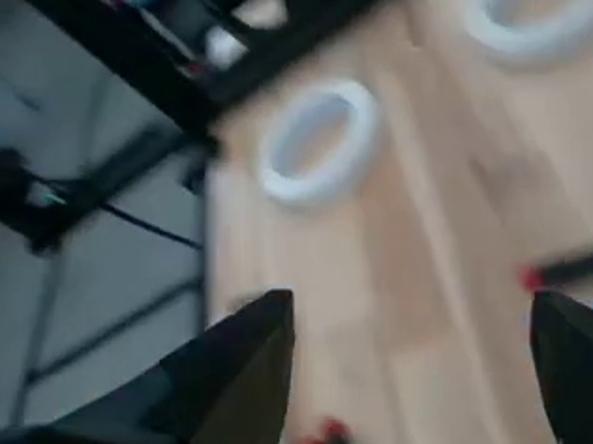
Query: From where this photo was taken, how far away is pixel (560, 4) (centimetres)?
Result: About 40.2 cm from the camera.
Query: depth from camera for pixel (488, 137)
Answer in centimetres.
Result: Maybe 38.3 cm.
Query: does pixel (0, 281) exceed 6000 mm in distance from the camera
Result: no
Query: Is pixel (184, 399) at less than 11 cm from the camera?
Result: yes
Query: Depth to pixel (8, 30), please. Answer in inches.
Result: Roughly 195.1 in.
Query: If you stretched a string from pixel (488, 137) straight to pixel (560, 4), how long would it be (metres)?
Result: They're about 0.114 m apart.
